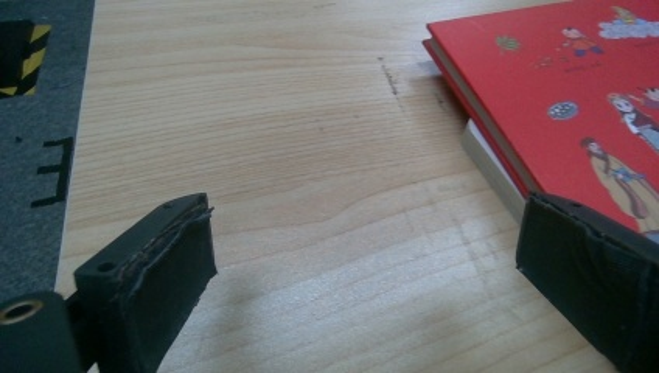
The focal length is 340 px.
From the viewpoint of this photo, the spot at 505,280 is 126 mm away.
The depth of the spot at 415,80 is 179 mm.
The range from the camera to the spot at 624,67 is 155 mm.
